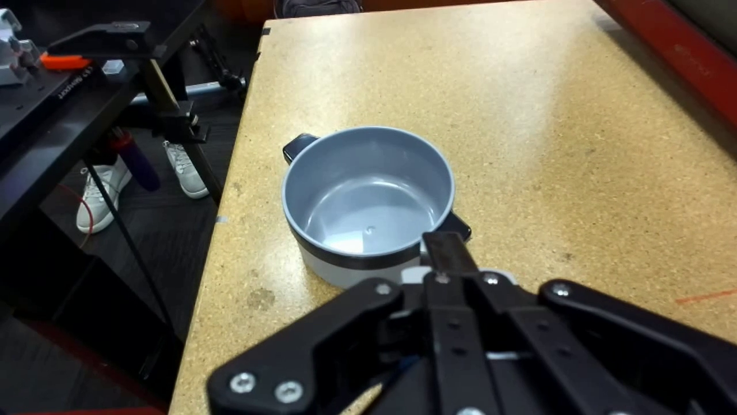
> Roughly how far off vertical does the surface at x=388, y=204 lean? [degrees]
88
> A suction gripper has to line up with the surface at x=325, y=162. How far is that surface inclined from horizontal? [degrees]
86
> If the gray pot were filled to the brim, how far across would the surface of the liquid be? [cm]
12.0
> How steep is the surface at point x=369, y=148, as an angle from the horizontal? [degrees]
84
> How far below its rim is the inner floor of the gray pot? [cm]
5.8
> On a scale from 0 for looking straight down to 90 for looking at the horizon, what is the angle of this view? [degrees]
40
